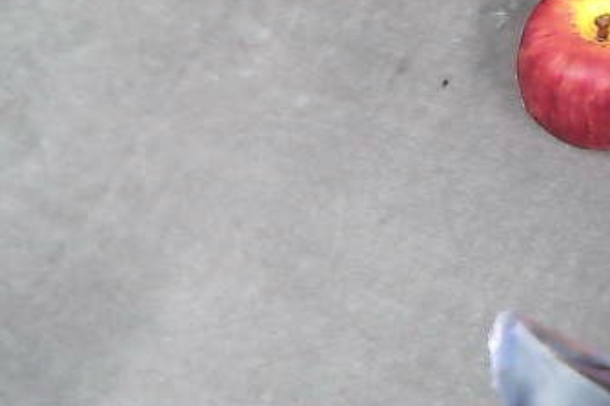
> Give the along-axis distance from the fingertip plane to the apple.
22.2 cm.
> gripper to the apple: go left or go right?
Right.
